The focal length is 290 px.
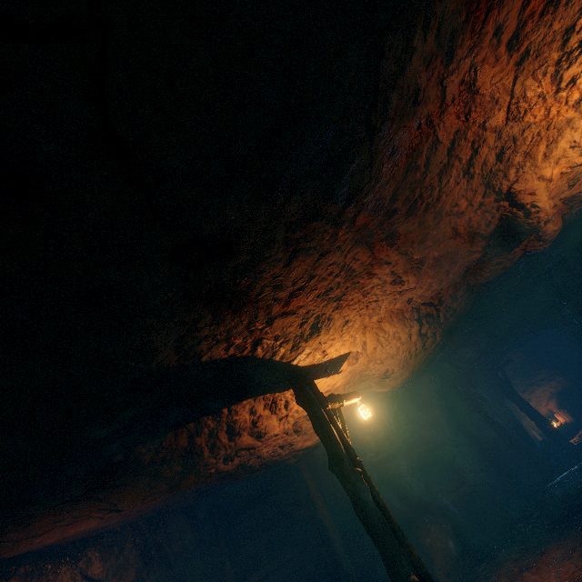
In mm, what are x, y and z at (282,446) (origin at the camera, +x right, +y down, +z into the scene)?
(-233, 4175, 7836)

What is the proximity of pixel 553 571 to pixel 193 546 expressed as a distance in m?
10.0

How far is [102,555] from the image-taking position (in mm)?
8141

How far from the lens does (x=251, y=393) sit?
19.7 ft

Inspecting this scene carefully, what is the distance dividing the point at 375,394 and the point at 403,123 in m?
8.27

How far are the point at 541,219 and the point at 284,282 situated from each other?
577 cm

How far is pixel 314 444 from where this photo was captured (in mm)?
8812

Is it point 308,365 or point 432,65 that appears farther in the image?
point 308,365

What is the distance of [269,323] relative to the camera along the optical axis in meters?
4.55

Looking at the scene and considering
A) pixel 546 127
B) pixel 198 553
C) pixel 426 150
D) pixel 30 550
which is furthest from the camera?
pixel 198 553

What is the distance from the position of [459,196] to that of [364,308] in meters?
2.82

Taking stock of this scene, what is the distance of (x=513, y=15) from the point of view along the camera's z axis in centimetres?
347

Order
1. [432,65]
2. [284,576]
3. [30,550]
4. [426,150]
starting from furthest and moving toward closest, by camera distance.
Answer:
[284,576] → [30,550] → [426,150] → [432,65]

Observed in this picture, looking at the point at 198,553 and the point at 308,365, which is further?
the point at 198,553

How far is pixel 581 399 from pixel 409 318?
17.1 meters

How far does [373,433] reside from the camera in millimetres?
10133

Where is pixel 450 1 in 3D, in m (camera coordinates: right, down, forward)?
(1.64, -2.97, 2.99)

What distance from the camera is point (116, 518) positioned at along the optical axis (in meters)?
7.93

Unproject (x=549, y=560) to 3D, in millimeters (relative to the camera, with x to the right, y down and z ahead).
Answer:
(5029, 5241, 5656)

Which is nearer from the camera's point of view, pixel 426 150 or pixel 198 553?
pixel 426 150

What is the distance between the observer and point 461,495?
1020cm

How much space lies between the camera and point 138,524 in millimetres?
9062

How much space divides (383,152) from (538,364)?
21.4 meters
